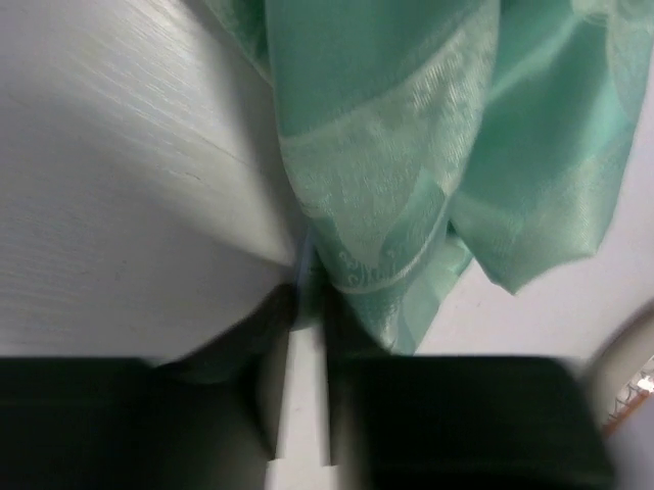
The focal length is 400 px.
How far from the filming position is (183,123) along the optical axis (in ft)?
0.318

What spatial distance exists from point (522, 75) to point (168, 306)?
118 mm

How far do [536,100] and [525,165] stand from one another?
18 millimetres

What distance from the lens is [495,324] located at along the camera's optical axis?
0.251 metres

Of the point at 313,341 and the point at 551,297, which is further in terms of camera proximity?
the point at 551,297

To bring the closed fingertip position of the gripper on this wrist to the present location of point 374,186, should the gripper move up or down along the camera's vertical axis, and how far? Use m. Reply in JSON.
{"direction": "up", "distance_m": 0.033}

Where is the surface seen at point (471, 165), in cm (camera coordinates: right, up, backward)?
(4.6, 2.5, -12.0)

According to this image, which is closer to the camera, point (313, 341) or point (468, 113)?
point (468, 113)

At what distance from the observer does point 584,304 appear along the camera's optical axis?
1.010 ft

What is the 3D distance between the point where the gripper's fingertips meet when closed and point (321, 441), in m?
0.117

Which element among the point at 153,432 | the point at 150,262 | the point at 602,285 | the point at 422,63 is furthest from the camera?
the point at 602,285

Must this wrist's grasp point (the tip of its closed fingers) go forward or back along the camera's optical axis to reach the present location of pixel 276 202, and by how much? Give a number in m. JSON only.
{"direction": "back", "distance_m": 0.030}

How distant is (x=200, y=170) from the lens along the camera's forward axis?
0.104 m

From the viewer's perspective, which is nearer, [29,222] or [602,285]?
[29,222]

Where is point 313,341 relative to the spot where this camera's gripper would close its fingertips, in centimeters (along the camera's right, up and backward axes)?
(0.3, -2.2, -1.8)

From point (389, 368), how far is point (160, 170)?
0.084 m

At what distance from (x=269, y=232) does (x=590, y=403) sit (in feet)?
0.328

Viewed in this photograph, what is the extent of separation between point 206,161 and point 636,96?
0.114 meters

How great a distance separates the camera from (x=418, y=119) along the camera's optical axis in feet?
0.310

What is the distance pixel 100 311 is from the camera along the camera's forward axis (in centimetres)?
10.8

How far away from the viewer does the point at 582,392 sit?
33 mm

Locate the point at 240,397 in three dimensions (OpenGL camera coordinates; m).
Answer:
(-0.012, -0.023, -0.061)

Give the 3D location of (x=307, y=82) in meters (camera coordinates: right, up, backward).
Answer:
(-0.003, 0.038, -0.092)

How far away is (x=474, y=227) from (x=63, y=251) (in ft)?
0.384

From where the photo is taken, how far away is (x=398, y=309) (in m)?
0.135

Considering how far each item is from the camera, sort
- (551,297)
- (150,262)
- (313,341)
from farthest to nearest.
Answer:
1. (551,297)
2. (313,341)
3. (150,262)

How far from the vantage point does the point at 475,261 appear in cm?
19.9
